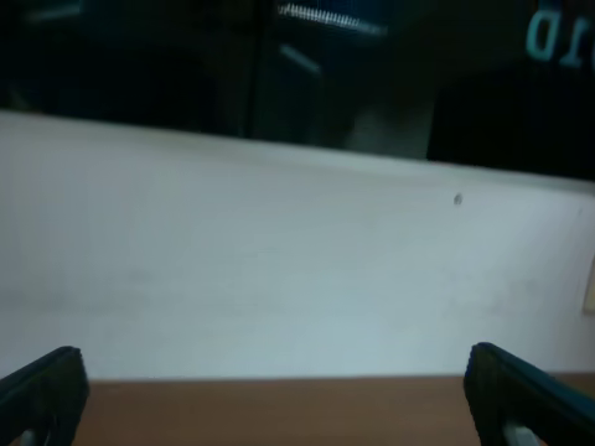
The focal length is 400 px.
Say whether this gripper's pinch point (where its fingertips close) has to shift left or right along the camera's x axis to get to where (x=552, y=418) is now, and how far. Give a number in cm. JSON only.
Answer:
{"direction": "right", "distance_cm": 4.8}

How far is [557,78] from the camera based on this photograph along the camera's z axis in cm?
77.9

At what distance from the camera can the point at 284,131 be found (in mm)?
643

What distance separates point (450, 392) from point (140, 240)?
1.907 ft

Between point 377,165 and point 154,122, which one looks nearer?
point 154,122

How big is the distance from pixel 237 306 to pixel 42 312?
0.288 meters

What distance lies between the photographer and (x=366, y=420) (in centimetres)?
59.4

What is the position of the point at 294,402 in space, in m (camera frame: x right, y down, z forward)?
(-0.005, 0.276, 0.617)

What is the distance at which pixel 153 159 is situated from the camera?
22.94 inches

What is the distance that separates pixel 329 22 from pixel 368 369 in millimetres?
596

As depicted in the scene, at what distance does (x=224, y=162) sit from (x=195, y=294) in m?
0.211

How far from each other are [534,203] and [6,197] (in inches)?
34.71

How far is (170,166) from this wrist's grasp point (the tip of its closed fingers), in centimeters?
54.2

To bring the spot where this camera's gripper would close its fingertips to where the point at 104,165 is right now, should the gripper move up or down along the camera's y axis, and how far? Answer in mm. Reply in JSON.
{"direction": "up", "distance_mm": 117}

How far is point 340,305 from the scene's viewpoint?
2.292 feet

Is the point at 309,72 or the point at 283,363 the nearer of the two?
the point at 309,72

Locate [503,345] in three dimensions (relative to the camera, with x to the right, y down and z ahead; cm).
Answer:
(40.5, 24.0, 80.5)

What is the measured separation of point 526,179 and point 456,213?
0.511 feet

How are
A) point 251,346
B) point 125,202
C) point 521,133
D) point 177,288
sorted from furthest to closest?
point 521,133, point 251,346, point 177,288, point 125,202

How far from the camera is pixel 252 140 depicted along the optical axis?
2.068ft

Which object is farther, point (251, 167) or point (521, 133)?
point (521, 133)

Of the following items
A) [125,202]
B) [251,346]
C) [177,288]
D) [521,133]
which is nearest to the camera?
[125,202]

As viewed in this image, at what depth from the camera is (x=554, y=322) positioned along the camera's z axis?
82.6cm

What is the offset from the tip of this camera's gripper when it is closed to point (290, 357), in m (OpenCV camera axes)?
(-0.007, 0.196, 0.592)

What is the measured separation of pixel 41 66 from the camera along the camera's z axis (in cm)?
53.6

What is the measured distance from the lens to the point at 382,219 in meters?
0.698

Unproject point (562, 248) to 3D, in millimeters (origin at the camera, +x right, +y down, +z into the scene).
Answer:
(515, 50, 802)
